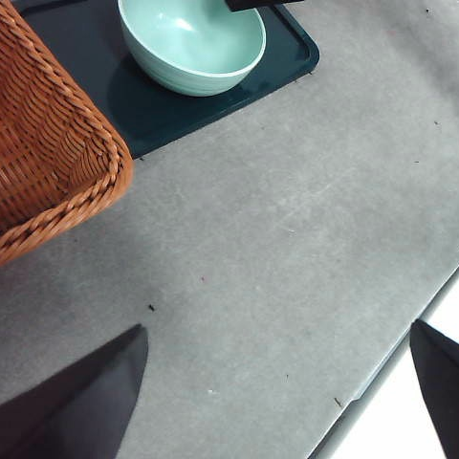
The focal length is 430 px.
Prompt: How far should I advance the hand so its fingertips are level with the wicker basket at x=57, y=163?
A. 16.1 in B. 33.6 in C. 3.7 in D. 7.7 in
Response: D

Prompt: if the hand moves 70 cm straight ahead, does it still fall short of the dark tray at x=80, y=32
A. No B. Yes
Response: A

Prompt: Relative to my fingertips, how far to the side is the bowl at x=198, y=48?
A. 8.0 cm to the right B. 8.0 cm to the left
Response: B

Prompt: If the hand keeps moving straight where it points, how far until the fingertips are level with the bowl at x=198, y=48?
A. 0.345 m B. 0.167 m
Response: A

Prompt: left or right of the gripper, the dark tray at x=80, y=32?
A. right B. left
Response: B

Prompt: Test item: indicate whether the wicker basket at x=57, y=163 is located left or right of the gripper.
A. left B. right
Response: A

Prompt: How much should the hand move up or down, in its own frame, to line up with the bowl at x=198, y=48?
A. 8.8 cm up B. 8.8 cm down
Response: A

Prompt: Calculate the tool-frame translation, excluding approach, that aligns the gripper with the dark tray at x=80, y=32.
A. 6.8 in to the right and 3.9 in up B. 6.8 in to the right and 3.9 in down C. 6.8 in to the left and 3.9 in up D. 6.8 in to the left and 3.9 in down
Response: C

